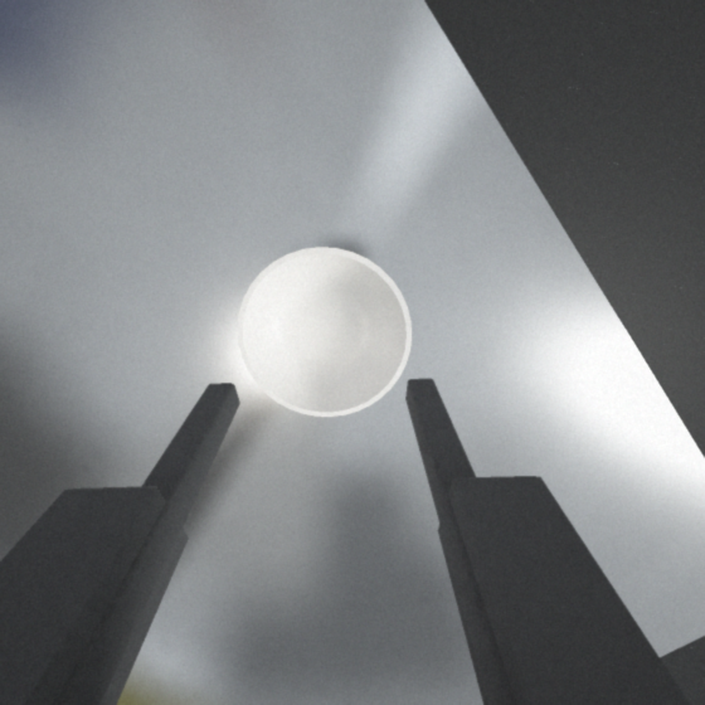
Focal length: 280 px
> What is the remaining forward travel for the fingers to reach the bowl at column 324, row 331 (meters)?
0.080 m
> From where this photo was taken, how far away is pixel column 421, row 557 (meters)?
0.248 m
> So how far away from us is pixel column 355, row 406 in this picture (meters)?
0.173 m
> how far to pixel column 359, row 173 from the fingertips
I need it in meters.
0.130 m
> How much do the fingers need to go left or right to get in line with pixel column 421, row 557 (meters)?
Right: 0.073 m
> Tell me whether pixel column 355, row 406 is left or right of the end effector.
Right
